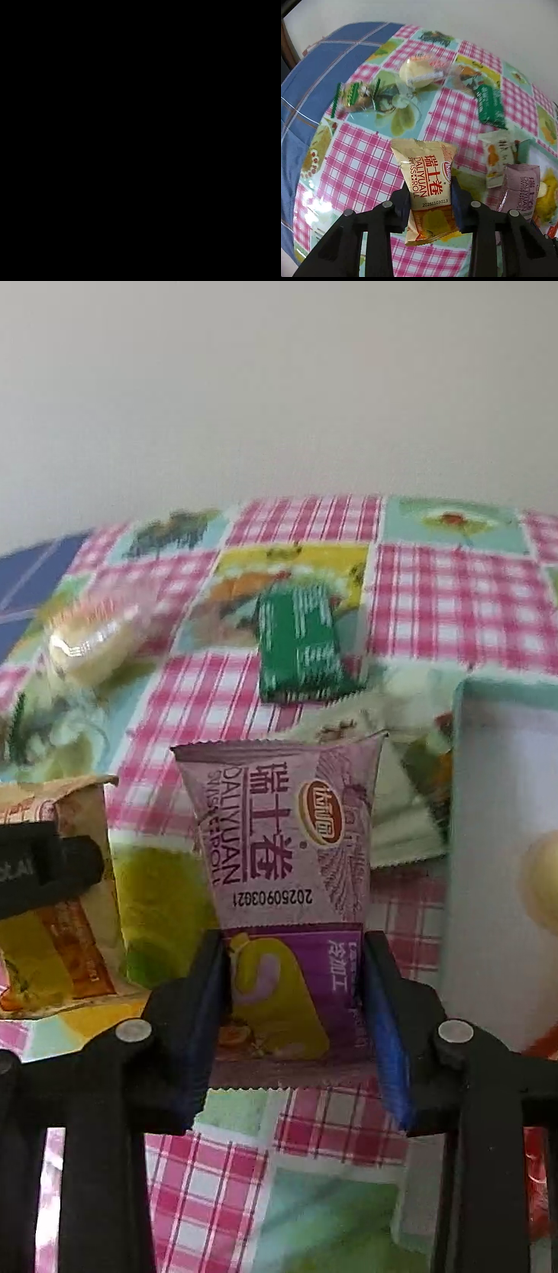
depth of the spot at pixel (503, 157) = 7 inches.
the spot at pixel (421, 193) depth from viewpoint = 4 inches.
lens-to-spot at pixel (350, 69) distance = 8 inches.
the gold packet @ (428, 181) observed depth = 4 inches.
depth reading for the spot at pixel (359, 104) = 7 inches.
the spot at pixel (513, 171) depth estimate = 4 inches.
